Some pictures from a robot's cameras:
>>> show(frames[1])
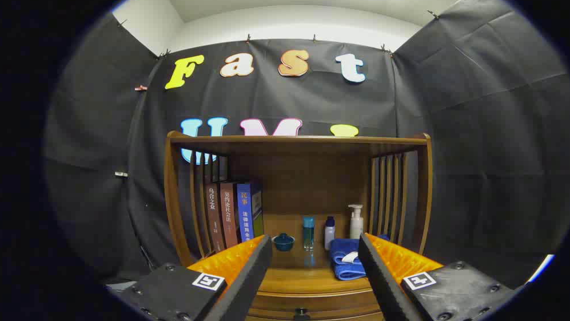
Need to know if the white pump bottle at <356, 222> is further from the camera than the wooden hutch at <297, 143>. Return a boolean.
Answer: True
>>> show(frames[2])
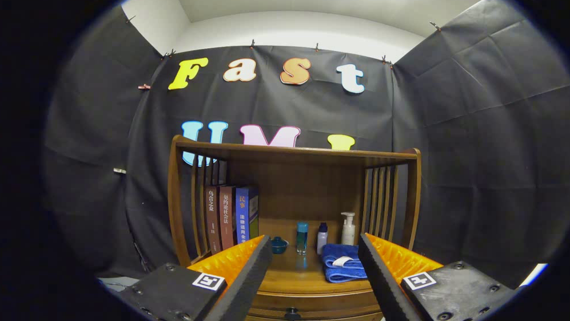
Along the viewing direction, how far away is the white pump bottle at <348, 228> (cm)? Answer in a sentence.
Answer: It's roughly 55.8 cm from the lens.
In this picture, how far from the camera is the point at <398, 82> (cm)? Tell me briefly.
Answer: Approximately 111.0 cm.
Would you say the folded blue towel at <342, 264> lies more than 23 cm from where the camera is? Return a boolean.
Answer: True
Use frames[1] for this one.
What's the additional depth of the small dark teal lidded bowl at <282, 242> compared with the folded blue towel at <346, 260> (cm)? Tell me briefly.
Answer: Estimated 17.8 cm.
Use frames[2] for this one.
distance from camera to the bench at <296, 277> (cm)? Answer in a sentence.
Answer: It's roughly 40.7 cm from the lens.
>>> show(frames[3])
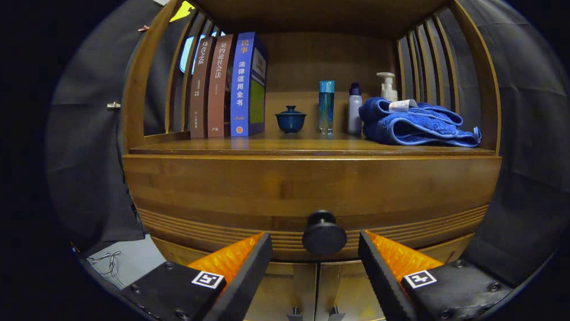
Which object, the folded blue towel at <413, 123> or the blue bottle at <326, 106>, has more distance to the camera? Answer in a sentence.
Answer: The blue bottle is farther.
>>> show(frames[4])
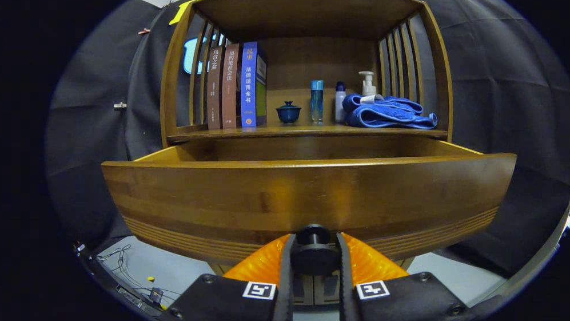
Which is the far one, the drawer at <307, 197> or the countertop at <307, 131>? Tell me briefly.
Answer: the countertop
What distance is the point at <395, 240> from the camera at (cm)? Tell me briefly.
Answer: About 12.6 cm.
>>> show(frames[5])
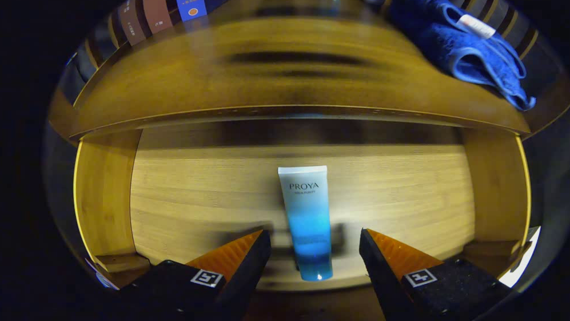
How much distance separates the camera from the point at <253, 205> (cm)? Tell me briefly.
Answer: Depth: 17.1 cm.
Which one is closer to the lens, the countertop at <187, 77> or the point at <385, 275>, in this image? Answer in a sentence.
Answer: The point at <385, 275> is nearer.
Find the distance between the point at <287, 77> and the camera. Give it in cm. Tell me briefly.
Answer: Roughly 9.3 cm from the viewpoint.
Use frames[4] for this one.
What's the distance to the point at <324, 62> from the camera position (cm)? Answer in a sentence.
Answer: That's 53.9 cm.
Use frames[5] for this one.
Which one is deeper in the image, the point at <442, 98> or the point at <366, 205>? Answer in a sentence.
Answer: The point at <366, 205> sits farther back.
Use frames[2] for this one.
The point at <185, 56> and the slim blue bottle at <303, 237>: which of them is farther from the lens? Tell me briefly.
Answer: Probably the point at <185, 56>.
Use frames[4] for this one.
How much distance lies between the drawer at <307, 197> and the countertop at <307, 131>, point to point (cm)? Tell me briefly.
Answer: Roughly 17.8 cm in a straight line.
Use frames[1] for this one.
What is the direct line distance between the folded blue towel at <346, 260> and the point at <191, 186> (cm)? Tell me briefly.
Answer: Straight line: 42.6 cm.
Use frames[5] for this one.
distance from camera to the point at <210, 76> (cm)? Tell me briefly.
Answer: Maybe 9.6 cm.
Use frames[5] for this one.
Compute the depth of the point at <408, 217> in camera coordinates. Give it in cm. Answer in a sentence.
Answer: It's 15.5 cm away.
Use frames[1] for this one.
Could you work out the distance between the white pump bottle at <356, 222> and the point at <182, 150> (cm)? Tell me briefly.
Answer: Best guess: 101.0 cm.
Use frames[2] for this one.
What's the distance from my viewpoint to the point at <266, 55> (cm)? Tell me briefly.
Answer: Estimated at 120.4 cm.
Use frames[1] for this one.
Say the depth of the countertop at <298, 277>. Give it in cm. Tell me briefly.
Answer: Roughly 38.5 cm.
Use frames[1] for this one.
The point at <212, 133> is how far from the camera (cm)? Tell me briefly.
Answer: Approximately 105.5 cm.
